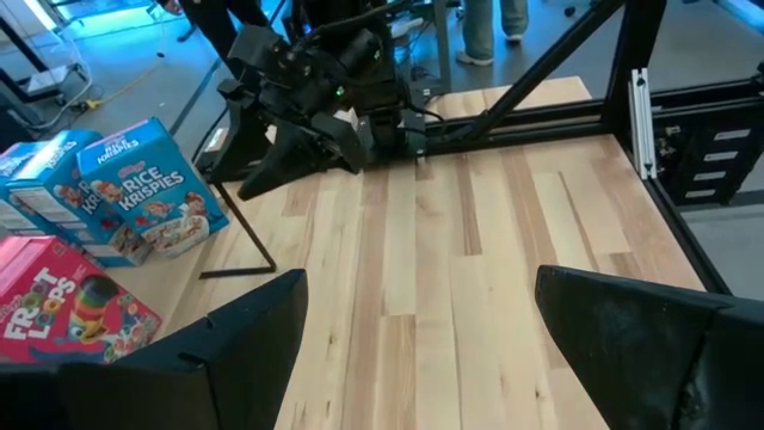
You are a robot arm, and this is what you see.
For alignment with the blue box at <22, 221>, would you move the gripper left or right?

left

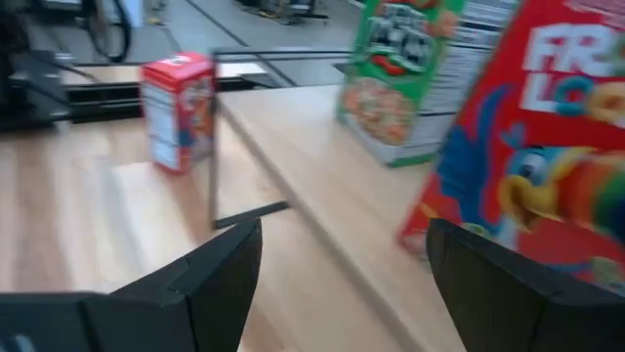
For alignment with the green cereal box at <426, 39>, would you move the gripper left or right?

right

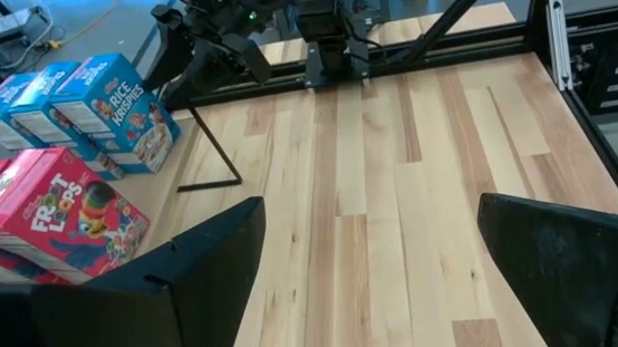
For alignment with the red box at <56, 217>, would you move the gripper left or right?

left

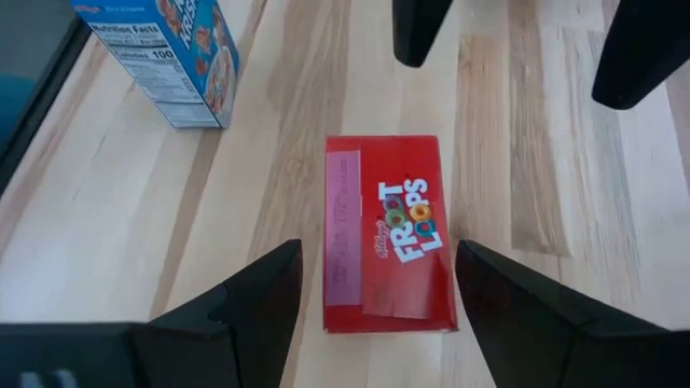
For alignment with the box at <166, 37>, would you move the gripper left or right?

left

